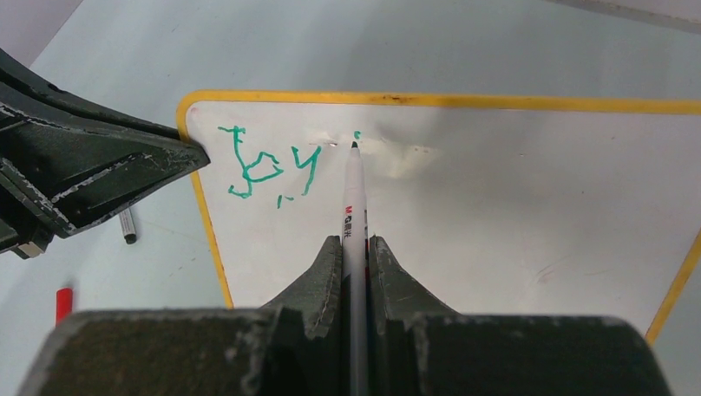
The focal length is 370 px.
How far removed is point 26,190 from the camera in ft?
0.615

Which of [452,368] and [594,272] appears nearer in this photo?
[452,368]

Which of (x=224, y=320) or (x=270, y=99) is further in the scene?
(x=270, y=99)

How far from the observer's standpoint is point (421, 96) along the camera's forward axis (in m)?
0.191

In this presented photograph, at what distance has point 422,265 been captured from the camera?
238 mm

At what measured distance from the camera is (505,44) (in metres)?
0.400

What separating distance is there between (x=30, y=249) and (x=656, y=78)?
0.515 meters

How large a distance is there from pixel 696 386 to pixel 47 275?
590 millimetres

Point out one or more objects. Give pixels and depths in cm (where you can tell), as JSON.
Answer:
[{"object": "slim white marker", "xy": [351, 196]}, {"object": "glossy whiteboard", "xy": [527, 201], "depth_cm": 20.4}]

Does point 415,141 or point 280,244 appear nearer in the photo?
point 415,141

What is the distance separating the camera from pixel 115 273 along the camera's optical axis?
37.8 centimetres

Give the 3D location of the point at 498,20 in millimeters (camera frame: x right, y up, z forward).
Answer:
(166, 199, 412)

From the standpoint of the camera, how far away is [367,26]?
17.22 inches

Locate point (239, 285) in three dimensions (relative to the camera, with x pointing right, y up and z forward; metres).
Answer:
(-0.082, -0.066, 0.280)

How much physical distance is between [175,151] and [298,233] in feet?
0.293

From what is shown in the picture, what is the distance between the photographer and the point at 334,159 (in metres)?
0.216

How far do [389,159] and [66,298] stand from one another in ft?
1.189

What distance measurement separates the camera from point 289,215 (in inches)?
9.51
